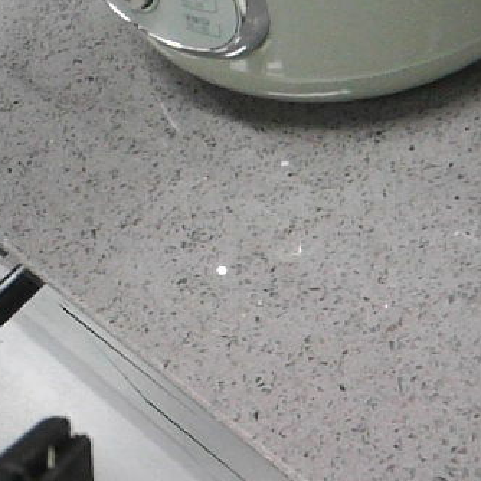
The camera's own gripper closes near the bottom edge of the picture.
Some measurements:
Question: Does pointing the jaws straight at the large round cream-white cooker pot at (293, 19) require an upward or a downward shift in the gripper camera image? Return JSON.
Answer: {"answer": "up"}

Question: Along the approach axis only, how far from the fingertips to the large round cream-white cooker pot? Give it in inches. No need to be exact. Return JSON.
Answer: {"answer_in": 8}

